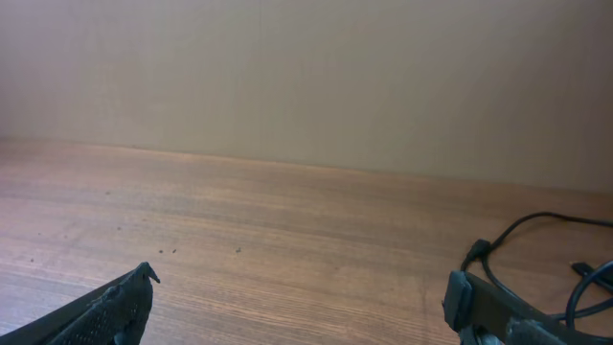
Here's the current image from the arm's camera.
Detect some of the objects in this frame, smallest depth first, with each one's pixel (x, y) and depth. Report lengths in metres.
black cable: [573, 301], 0.326 m
black cable: [482, 248], 0.400 m

